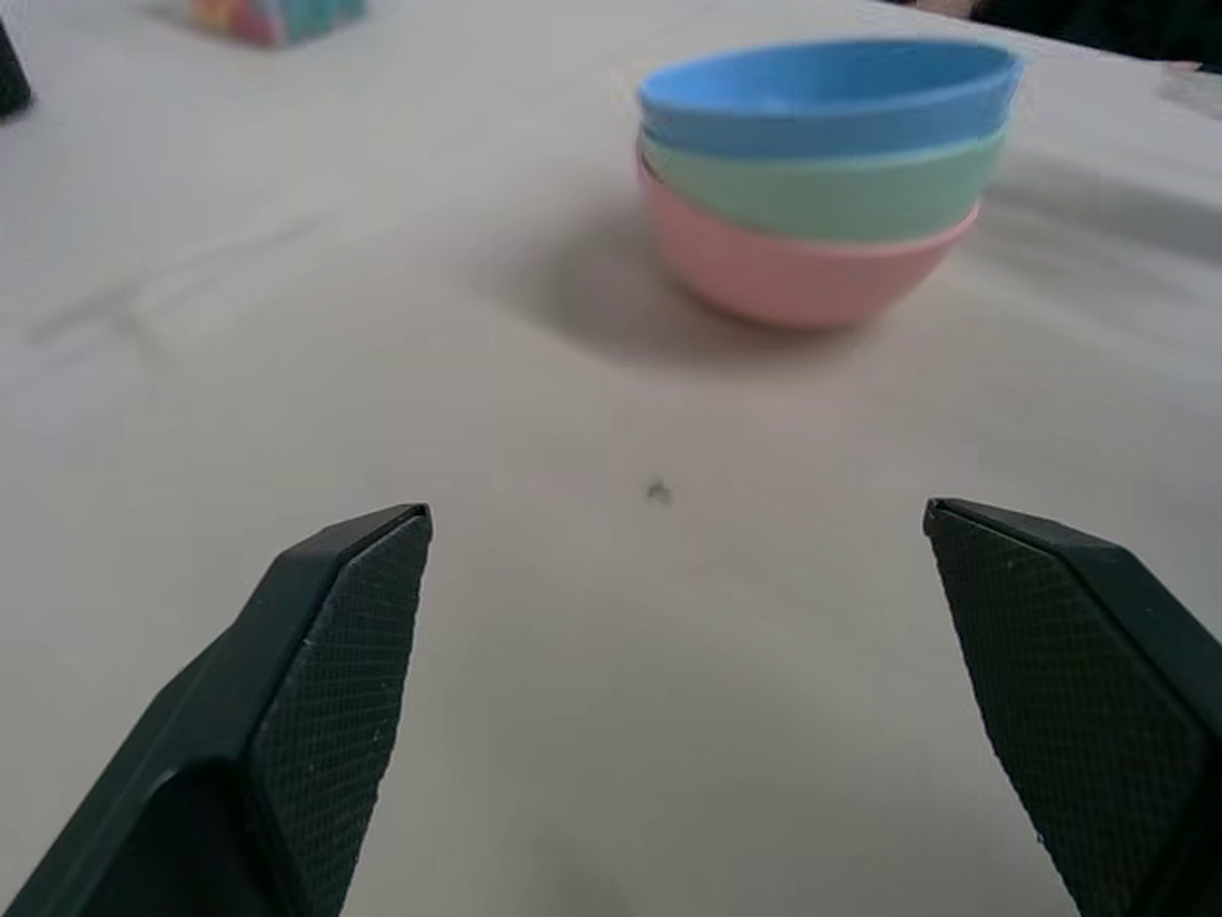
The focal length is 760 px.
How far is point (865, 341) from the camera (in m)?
0.29
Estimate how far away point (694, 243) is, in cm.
27.0
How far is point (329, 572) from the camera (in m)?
0.07
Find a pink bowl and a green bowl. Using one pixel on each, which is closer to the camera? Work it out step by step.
Pink bowl: at (783, 281), depth ≈ 26.3 cm
Green bowl: at (867, 199), depth ≈ 23.2 cm
Depths: 23.2 < 26.3
Closer to the camera: green bowl
